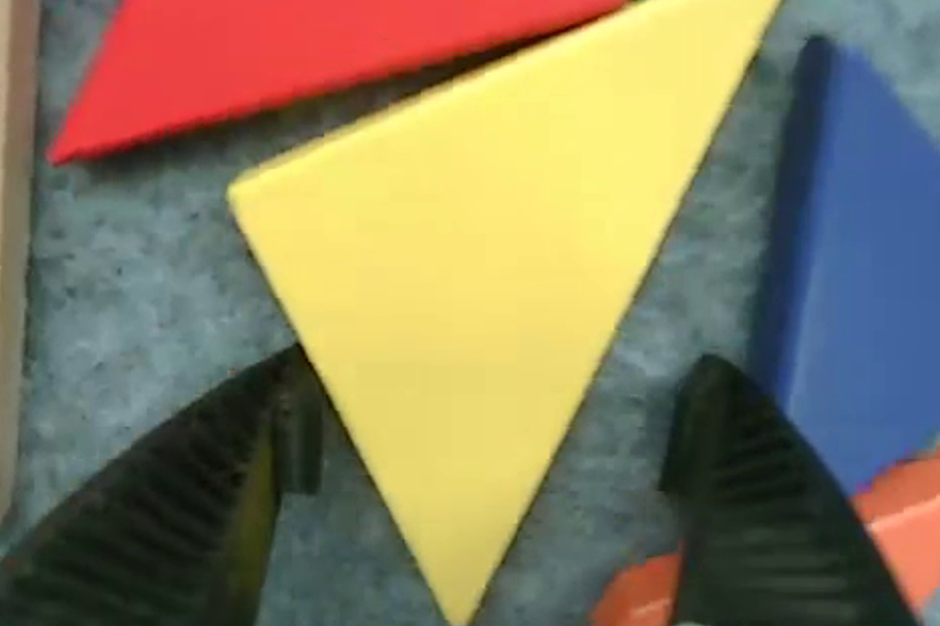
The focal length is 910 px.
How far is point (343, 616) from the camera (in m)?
0.131
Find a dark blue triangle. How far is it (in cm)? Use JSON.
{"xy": [876, 323], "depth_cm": 10.6}
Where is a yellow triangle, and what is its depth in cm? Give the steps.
Position in the image: (457, 246)
Edge pixels: (332, 134), (636, 287)
Span in pixels = sqrt((636 - 332)**2 + (287 - 134)**2) = 340 px
Actual span ~ 3.9 cm
Depth = focal length * actual span / span in pixels = 910 * 3.9 / 340 = 10.4 cm
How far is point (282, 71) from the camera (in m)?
0.100
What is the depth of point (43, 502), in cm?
12.7
